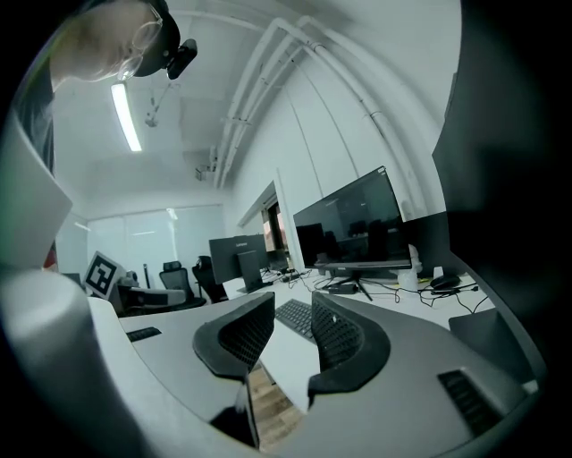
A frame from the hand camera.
lens-to-keyboard @ x=295, y=321 distance: 0.41 m
pixel x=225, y=161 distance from viewpoint: 2.34 m
distant one of pixel x=191, y=261, pixel x=210, y=121: pixel x=191, y=261
greater camera distance (pixel x=292, y=120, pixel x=331, y=106): pixel x=292, y=120
sensor-to-pixel x=267, y=289 distance: 0.92 m
pixel x=271, y=112 observed depth: 1.39 m
Euclidean distance pixel x=331, y=106 to the keyboard @ x=295, y=321: 1.29 m
